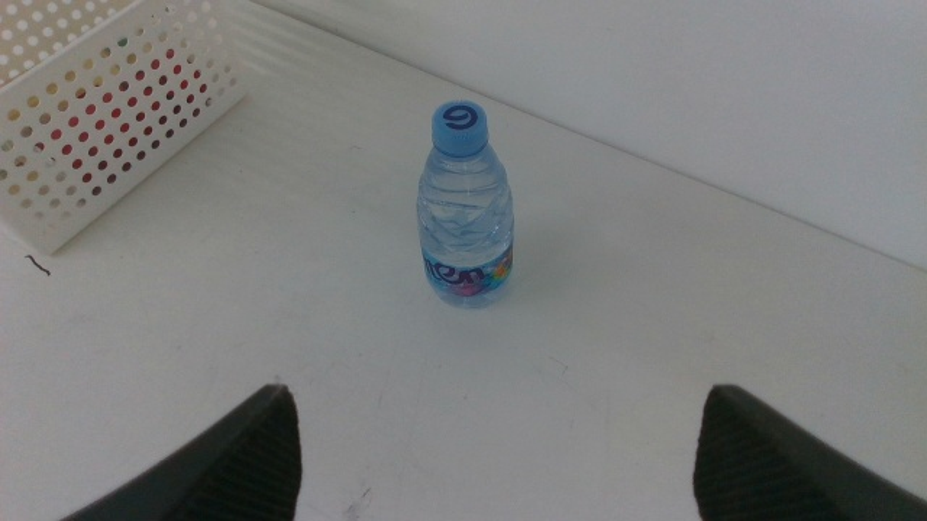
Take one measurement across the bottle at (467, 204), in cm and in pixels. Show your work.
Real span ≈ 5.9 cm
Edge pixels: (417, 204), (512, 204)
Span in pixels = 512 - 417 = 95 px
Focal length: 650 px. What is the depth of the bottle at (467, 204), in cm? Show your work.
Depth = focal length · real span / span in pixels = 650 · 5.9 / 95 = 40.4 cm
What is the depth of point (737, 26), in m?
0.436
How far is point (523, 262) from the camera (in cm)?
50.5
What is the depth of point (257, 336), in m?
0.471
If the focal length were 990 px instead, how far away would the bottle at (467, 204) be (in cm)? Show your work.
Depth = focal length · real span / span in pixels = 990 · 5.9 / 95 = 61.5 cm
